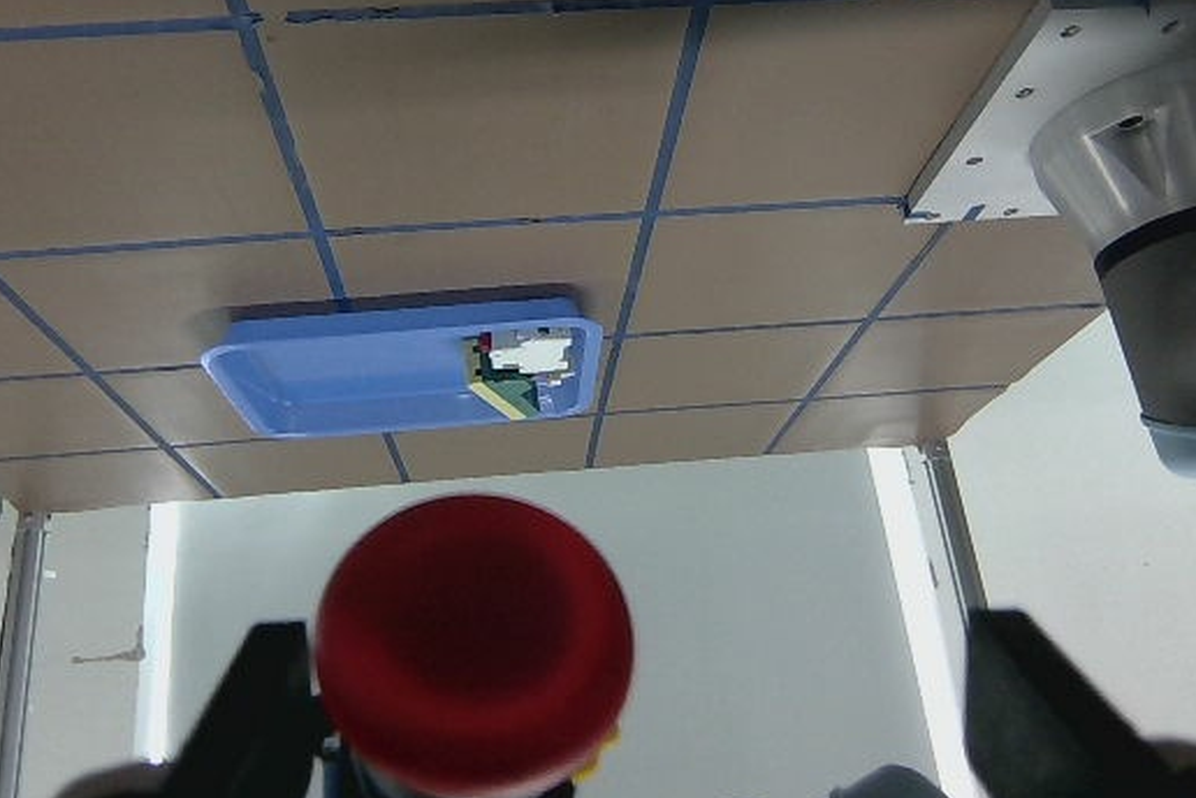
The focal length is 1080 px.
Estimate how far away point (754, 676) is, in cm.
243.6
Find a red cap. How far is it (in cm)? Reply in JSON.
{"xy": [471, 622], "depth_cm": 13.4}
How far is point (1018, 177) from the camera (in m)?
0.766
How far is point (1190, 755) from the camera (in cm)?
11.2
